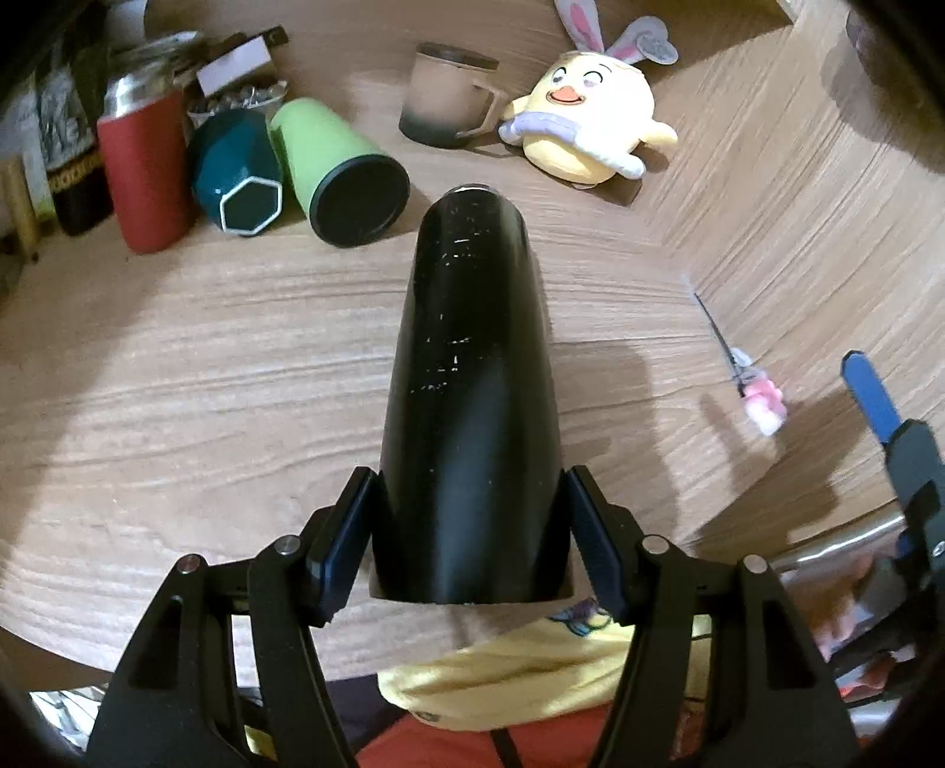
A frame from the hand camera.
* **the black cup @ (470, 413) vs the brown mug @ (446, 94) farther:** the brown mug
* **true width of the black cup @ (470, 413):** 0.055 m
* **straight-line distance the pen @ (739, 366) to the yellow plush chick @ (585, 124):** 0.286 m
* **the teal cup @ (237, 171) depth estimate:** 0.155 m
